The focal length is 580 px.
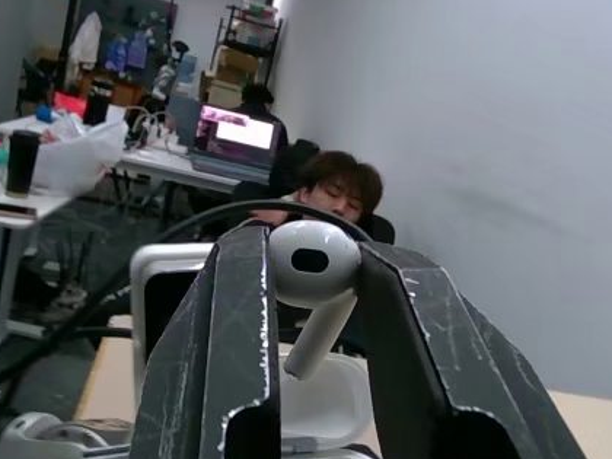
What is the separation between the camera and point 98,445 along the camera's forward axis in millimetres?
261

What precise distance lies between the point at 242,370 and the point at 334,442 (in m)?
0.122

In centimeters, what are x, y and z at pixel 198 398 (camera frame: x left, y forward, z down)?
(1.1, 6.0, 1.8)

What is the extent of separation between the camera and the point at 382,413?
3.16 inches

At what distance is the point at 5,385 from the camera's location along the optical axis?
11.33 inches

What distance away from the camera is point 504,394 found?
0.063 m

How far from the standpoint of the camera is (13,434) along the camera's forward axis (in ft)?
0.867

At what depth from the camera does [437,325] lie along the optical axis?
0.230ft

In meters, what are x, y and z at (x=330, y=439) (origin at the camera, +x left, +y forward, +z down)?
(-0.007, 0.173, 0.062)

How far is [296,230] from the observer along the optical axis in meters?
0.102

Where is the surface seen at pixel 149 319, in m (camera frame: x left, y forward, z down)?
(0.057, 0.209, 0.033)

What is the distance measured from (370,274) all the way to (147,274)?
0.125m

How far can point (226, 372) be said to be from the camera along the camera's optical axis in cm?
6.2

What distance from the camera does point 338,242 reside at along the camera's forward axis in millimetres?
101
